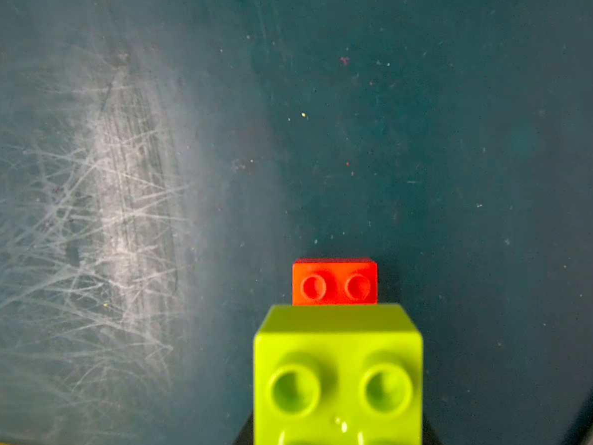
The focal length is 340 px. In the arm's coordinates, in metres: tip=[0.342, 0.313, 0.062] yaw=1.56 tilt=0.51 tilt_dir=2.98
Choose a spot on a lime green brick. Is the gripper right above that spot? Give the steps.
Lime green brick: pixel (337, 408)
Spot straight below the gripper: (328, 414)
Error right in the image ≈ 0.000 m
Error up in the image ≈ 0.016 m
Image right, in the arm's axes = (cos(yaw), sin(yaw)) = (cos(1.56), sin(1.56)) = (0.011, 1.000)
Image up, in the arm's axes = (-sin(yaw), cos(yaw)) = (-1.000, 0.011)
Move = error right × image right + error up × image up = 0.000 × (0.011, 1.000) + 0.016 × (-1.000, 0.011) = (-0.016, 0.000) m
New position = tip + move = (0.342, 0.313) + (-0.016, 0.000) = (0.326, 0.313) m
Length of the move = √((-0.016)² + 0.000²) = 0.016 m
Lined up (within 0.02 m)? 0.016 < 0.02, so yes
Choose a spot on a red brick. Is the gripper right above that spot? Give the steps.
Red brick: pixel (335, 281)
Spot straight below the gripper: (328, 414)
Error right in the image ≈ 0.005 m
Error up in the image ≈ 0.031 m
Image right, in the arm's axes = (cos(yaw), sin(yaw)) = (cos(1.56), sin(1.56)) = (0.011, 1.000)
Image up, in the arm's axes = (-sin(yaw), cos(yaw)) = (-1.000, 0.011)
Move = error right × image right + error up × image up = 0.005 × (0.011, 1.000) + 0.031 × (-1.000, 0.011) = (-0.031, 0.005) m
New position = tip + move = (0.342, 0.313) + (-0.031, 0.005) = (0.311, 0.318) m
Length of the move = √((-0.031)² + 0.005²) = 0.031 m
Lined up (within 0.02 m)? 0.031 ≥ 0.02, so no
